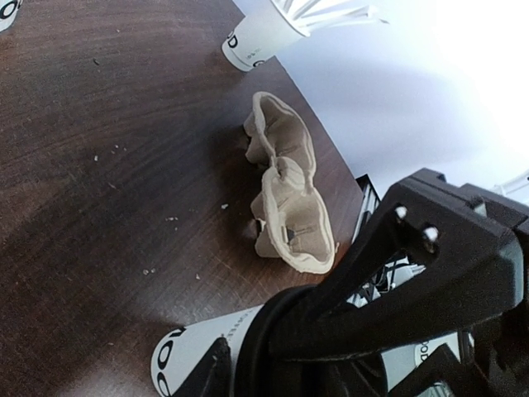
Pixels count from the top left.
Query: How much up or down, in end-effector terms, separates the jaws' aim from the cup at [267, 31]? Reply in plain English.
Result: It's 16.8 cm up.
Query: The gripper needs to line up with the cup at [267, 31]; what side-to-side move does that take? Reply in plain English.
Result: About 1.1 cm to the left, I think.
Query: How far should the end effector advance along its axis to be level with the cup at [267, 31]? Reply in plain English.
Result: Close to 32.8 cm.
